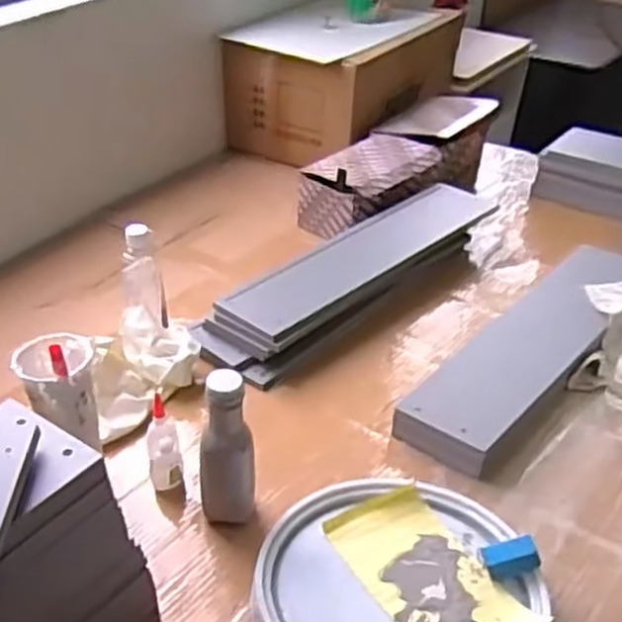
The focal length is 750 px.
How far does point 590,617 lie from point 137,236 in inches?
30.56

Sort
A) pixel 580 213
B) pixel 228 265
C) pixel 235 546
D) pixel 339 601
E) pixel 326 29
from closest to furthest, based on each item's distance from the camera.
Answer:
pixel 339 601 < pixel 235 546 < pixel 228 265 < pixel 580 213 < pixel 326 29

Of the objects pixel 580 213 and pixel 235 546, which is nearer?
pixel 235 546

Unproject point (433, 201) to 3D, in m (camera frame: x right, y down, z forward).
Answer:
(0.227, -0.195, 1.530)

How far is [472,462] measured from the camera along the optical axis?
94.5 centimetres

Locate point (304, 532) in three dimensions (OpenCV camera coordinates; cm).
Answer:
(-0.7, 25.3, 82.3)

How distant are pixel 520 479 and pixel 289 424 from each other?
0.314 m

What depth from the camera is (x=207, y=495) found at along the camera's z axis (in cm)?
84.0

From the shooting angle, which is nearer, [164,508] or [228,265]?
[164,508]

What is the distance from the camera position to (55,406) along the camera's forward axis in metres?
0.821

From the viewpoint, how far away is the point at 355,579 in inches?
30.72

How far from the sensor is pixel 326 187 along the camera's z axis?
144.0 cm

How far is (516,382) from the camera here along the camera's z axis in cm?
103.5

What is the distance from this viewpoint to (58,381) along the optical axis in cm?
79.7

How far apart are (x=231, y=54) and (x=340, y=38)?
237 millimetres

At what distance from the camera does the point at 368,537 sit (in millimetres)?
830

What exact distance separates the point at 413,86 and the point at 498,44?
0.608 m

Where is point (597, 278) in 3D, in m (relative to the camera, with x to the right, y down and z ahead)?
(0.466, -0.040, 1.323)

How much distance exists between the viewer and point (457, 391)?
1.031 meters

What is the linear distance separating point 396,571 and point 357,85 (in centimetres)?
111.9

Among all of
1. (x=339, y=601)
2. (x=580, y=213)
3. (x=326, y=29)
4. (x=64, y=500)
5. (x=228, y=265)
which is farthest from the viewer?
(x=326, y=29)

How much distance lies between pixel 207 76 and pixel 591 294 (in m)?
0.999

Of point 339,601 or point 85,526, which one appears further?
point 339,601
